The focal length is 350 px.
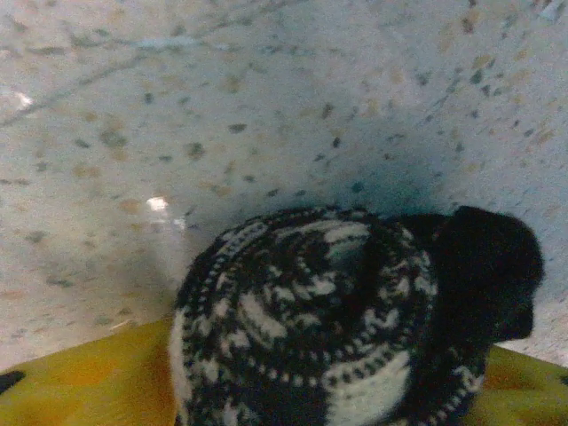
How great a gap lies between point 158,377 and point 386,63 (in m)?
0.08

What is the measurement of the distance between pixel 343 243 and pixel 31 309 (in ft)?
0.24

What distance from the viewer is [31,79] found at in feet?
0.17

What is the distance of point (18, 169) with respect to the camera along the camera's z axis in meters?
0.06

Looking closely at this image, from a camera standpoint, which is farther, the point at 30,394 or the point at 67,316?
the point at 67,316

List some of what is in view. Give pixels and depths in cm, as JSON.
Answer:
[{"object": "black sock", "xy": [320, 319], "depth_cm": 5.9}]

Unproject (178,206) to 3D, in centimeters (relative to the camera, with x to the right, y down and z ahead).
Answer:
(-2.2, -0.1, 7.1)

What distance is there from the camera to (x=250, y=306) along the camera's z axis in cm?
6.1

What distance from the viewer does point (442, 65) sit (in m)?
0.07

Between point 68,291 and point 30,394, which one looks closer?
point 30,394

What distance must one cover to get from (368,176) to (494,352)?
4.5cm

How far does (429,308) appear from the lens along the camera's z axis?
0.06 m

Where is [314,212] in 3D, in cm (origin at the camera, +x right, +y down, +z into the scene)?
(0.7, 0.0, 7.4)

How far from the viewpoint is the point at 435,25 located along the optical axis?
0.06 metres

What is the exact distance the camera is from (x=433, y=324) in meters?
0.06

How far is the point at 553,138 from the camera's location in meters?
0.08

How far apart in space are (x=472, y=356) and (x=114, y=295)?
7.7 cm

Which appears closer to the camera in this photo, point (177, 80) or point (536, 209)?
point (177, 80)
